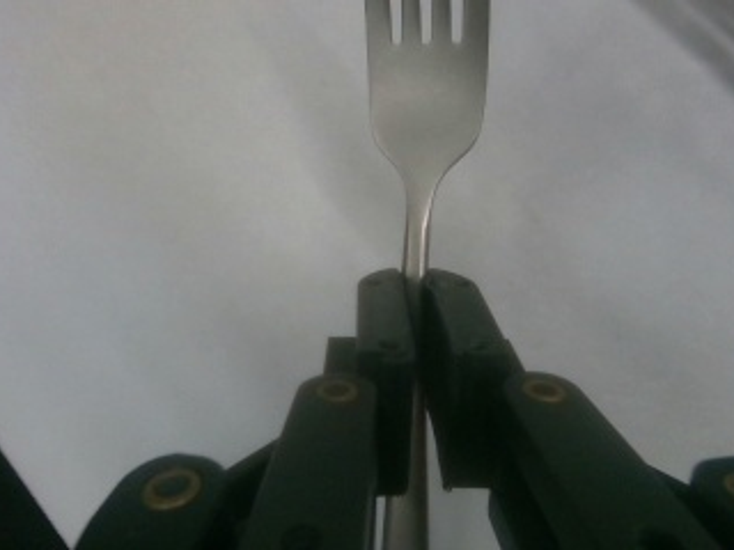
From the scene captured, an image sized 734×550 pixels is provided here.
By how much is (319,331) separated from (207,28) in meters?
0.105

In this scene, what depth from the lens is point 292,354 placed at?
0.497ft

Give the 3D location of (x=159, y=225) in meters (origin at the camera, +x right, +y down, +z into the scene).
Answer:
(-0.066, -0.016, 0.159)

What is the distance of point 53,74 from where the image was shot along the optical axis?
0.544 feet

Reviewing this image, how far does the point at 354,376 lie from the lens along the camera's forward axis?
7.1 centimetres

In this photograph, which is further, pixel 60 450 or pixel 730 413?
pixel 60 450

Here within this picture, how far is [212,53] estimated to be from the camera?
16.1 centimetres

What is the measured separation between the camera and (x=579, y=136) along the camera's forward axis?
146mm

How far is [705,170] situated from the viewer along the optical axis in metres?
0.142

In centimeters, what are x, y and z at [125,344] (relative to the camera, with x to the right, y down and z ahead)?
(-7.7, 2.2, 15.7)

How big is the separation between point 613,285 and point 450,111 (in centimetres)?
8.6

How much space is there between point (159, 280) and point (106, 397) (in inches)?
1.60

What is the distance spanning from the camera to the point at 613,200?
0.473 feet

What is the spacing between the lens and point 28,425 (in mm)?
159

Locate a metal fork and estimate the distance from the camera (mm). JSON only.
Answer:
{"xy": [427, 108], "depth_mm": 86}

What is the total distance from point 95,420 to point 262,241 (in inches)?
3.06
